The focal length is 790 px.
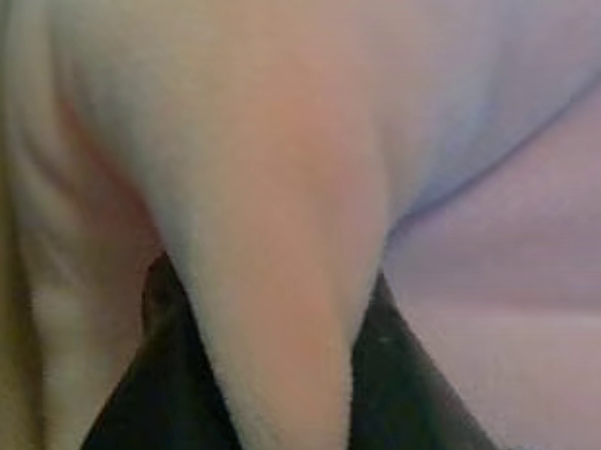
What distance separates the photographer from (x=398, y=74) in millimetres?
83

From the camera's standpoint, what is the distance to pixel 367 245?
0.228 feet

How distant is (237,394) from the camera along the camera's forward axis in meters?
0.06

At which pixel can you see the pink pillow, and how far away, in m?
(508, 24), 0.100 m

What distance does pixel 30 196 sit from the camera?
0.363ft

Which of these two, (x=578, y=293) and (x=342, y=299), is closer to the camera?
(x=342, y=299)

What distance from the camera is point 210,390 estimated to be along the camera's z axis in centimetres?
6.3

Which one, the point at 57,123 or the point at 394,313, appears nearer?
the point at 394,313

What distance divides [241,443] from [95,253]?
0.05 meters

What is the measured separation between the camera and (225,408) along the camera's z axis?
2.47 inches

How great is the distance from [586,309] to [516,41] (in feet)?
0.12

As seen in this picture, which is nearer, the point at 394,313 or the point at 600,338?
the point at 394,313

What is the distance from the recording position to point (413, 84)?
0.09 meters

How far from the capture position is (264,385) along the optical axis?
0.06 metres

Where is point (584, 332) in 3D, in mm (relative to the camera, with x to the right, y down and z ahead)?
(38, 14, 111)

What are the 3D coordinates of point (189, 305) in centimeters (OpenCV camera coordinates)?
(-0.9, 0.7, 6.5)
